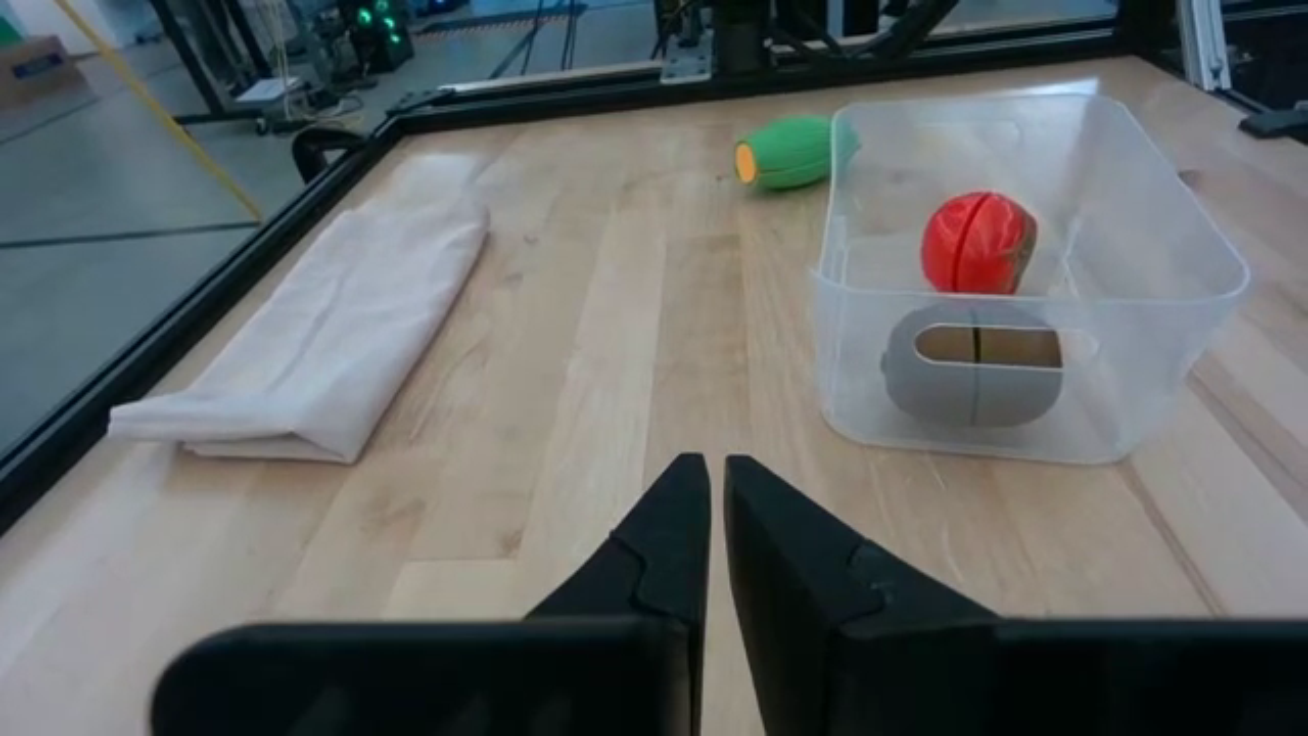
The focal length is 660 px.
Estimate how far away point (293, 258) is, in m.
0.497
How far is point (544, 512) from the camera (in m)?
0.276
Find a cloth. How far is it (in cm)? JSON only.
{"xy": [293, 391], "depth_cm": 34.1}
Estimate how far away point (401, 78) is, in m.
4.170
